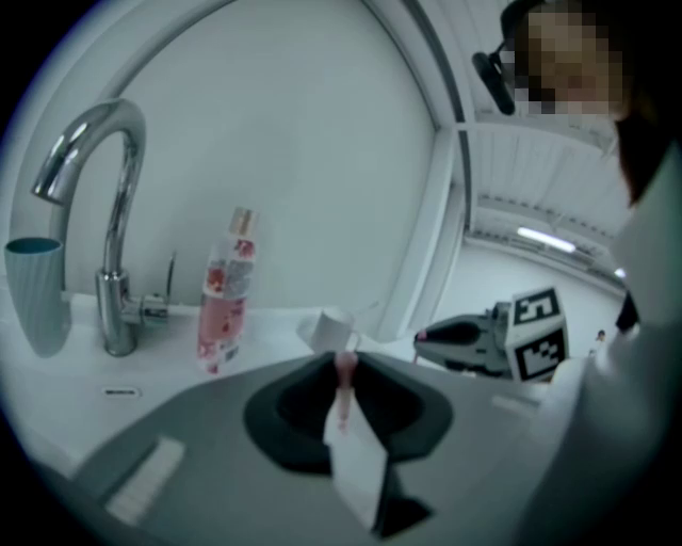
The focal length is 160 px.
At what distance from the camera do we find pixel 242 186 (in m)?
0.314

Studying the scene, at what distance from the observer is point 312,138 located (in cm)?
39.4

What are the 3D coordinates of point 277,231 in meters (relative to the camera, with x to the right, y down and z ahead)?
(-0.179, -0.112, 0.415)

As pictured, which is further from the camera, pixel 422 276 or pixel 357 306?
pixel 422 276

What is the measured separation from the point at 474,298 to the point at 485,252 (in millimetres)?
1053

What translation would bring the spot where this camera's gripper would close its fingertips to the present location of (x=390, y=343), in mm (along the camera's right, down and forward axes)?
(313, 428, 901)

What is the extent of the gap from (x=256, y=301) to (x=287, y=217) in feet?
0.827

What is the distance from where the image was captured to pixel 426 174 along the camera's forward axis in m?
1.121

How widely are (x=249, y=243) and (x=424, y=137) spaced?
1.485 metres

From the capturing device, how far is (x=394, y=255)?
1.018 m

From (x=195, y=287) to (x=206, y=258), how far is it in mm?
71

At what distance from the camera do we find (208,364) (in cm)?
15.0

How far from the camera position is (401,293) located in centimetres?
116.9

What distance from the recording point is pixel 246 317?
0.280 m

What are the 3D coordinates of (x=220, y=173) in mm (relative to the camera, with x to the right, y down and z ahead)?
(-271, -220, 269)

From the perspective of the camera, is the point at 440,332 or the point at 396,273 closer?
the point at 440,332

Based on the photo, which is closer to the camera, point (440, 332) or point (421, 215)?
point (440, 332)

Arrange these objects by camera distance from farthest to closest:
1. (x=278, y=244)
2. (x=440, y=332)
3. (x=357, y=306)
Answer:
(x=357, y=306)
(x=278, y=244)
(x=440, y=332)

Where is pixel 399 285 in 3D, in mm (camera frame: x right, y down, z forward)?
(426, 95, 1182)

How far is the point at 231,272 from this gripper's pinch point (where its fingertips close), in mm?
147

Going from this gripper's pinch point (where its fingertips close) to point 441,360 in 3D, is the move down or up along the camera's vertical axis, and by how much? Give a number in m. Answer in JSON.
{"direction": "down", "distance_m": 0.057}

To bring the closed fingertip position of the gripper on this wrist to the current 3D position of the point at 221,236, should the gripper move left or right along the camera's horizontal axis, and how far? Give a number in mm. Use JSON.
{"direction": "left", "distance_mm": 142}

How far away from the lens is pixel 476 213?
2403 mm

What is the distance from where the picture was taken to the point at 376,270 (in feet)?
2.890

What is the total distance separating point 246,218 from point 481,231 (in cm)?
435.4

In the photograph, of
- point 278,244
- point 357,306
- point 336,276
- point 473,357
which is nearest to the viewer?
point 473,357

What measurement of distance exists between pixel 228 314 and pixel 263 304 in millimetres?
292
